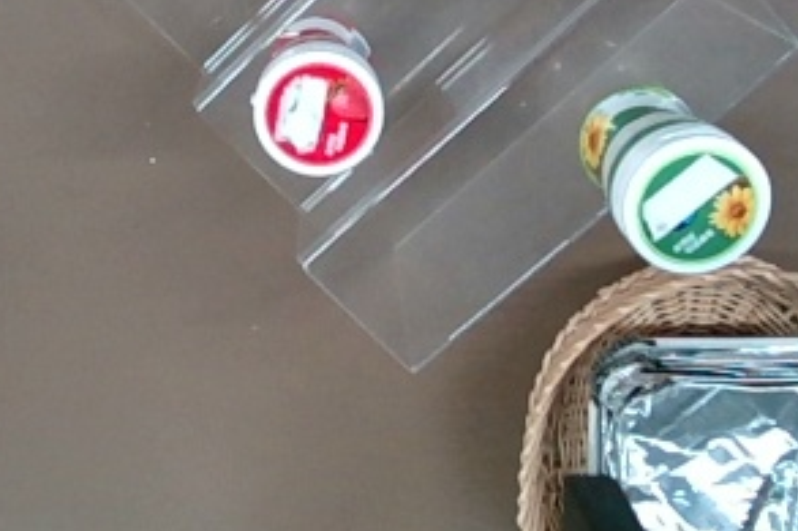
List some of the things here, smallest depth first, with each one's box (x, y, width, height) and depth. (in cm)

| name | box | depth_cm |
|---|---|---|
| white plastic cup | [580, 87, 191, 188] | 38.6 |
| white plastic cup | [251, 16, 133, 161] | 41.8 |

